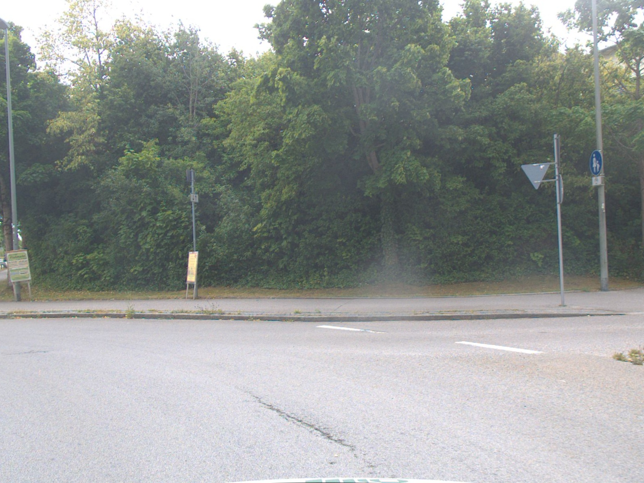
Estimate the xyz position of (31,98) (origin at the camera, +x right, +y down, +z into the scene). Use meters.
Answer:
(-10.54, -4.98, 23.61)

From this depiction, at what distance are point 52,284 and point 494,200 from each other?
606 inches

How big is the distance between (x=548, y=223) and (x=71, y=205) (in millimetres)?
17118

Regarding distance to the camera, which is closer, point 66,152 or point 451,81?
point 451,81

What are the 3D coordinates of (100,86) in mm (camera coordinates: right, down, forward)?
(-7993, -5336, 23414)

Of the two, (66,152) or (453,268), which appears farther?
(66,152)

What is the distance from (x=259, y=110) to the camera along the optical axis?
19.5 m

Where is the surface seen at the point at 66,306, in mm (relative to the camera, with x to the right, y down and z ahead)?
(-6876, 1661, 17506)

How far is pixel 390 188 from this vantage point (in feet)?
54.9

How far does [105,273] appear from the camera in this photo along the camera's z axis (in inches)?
856

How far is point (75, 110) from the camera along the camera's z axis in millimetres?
23304

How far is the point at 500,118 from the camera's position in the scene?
16.9m

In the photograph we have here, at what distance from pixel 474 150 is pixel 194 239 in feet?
28.4

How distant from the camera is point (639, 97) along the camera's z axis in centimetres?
1774

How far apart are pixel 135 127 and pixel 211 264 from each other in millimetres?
6232

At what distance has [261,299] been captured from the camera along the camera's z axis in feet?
53.3

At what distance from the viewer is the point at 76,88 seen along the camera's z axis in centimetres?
2497

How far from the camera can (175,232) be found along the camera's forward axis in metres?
19.4

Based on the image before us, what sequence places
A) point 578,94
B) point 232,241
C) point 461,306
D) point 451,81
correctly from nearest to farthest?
1. point 461,306
2. point 451,81
3. point 232,241
4. point 578,94

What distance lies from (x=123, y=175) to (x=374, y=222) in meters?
9.24

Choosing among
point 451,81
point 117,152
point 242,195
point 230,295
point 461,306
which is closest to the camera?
point 461,306

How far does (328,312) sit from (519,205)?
25.2 feet

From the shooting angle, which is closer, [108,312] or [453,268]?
[108,312]
